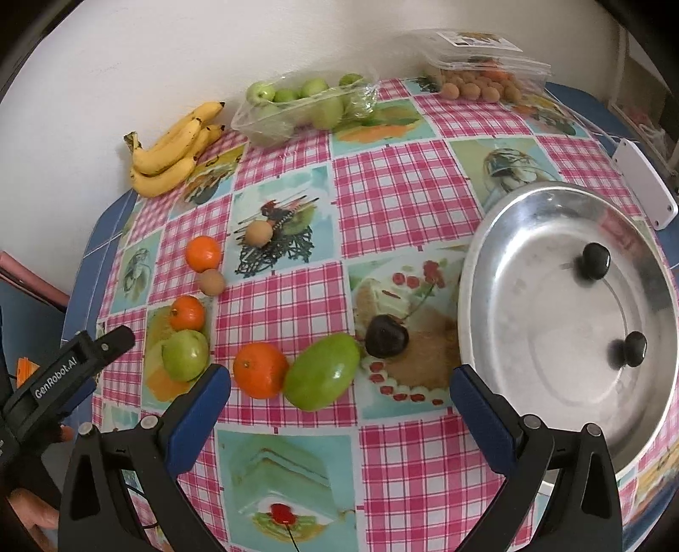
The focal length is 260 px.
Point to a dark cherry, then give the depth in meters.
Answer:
(386, 336), 0.157 meters

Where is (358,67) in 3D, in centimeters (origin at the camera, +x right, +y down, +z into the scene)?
(2.9, -31.4, 26.3)

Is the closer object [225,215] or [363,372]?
[363,372]

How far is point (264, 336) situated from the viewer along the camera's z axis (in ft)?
0.659

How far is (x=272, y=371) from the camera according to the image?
0.159 m

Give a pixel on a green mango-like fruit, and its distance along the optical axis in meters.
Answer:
(321, 372), 0.148 meters

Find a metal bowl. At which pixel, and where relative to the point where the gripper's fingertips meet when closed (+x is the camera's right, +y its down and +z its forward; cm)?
(501,272), offset (11.8, -5.1, 3.4)

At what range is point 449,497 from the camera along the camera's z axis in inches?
4.71

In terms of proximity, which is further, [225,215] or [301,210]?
[225,215]

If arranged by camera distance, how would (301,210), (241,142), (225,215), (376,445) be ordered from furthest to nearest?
(241,142)
(225,215)
(301,210)
(376,445)

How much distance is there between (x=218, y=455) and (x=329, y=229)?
0.722 feet

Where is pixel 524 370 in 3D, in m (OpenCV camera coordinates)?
(0.126, 0.054, 0.138)

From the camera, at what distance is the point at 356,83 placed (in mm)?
225

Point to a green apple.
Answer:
(185,355)

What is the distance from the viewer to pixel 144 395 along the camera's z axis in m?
0.214

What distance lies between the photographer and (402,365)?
0.165 metres

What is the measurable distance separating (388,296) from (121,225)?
54.0cm

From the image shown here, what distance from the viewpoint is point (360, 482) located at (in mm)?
141

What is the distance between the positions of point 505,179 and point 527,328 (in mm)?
141

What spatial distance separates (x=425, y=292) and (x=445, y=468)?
12.5cm

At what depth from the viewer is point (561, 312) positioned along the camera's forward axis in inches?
5.58
